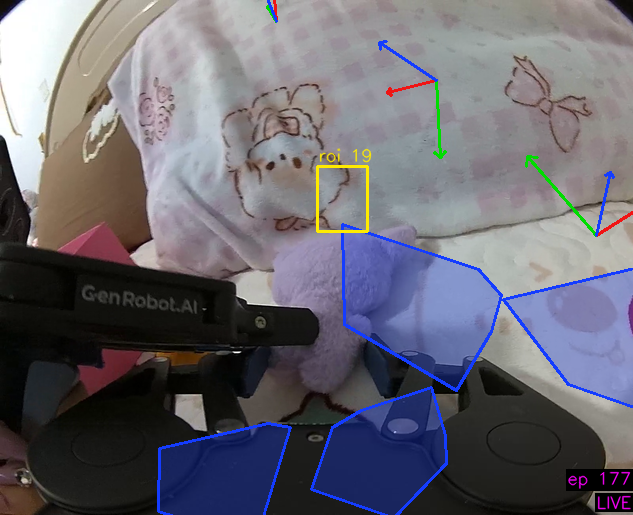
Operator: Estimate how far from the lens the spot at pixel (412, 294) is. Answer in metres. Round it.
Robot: It's about 0.17m away.
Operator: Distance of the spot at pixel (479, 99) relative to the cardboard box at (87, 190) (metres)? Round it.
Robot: I'd say 0.58m.
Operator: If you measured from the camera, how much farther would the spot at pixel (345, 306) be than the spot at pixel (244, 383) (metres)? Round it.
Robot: The gap is 0.06m.
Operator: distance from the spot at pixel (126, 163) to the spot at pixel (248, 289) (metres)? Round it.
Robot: Estimated: 0.31m.
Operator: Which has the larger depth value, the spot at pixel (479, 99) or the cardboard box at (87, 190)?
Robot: The cardboard box at (87, 190) is further away.
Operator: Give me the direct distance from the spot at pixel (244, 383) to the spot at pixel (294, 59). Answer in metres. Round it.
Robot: Straight line: 0.24m.
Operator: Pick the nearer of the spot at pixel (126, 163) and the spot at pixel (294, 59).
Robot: The closer one is the spot at pixel (294, 59).
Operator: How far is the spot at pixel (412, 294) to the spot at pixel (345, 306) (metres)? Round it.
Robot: roughly 0.05m
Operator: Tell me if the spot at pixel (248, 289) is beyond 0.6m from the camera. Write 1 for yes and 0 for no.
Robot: 0
